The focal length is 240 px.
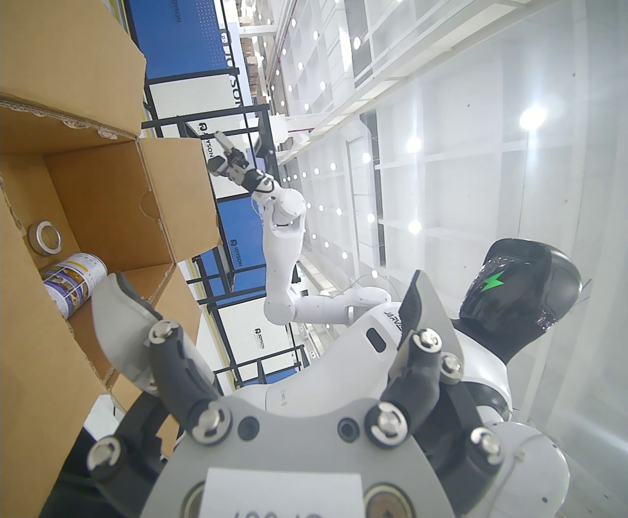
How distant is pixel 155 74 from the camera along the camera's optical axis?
2417 millimetres

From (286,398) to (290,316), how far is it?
289 millimetres

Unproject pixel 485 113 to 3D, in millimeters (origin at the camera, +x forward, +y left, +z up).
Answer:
(2604, -2184, 1766)

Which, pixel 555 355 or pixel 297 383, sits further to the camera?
pixel 555 355

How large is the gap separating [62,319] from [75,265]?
21.0 cm

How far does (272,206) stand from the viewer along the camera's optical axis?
615mm

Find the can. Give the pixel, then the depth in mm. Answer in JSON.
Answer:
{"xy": [74, 286], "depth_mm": 286}

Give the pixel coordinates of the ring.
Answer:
[44, 238]

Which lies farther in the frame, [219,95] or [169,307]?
[219,95]

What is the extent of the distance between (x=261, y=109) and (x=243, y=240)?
2.388m

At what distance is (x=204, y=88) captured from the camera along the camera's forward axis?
8.501 ft

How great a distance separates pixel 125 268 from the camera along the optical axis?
0.435 m

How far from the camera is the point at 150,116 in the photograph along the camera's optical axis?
2534mm

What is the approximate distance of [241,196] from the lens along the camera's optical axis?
305.4 centimetres

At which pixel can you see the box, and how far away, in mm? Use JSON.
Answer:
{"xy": [147, 196], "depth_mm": 406}

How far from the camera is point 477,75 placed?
2.554 meters

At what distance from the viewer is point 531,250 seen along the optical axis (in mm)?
442

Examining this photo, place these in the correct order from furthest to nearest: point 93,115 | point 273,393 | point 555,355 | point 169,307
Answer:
point 555,355, point 273,393, point 169,307, point 93,115

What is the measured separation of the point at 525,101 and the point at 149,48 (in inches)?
155.81

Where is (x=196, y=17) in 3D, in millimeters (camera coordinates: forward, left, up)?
(2307, 1115, 2631)
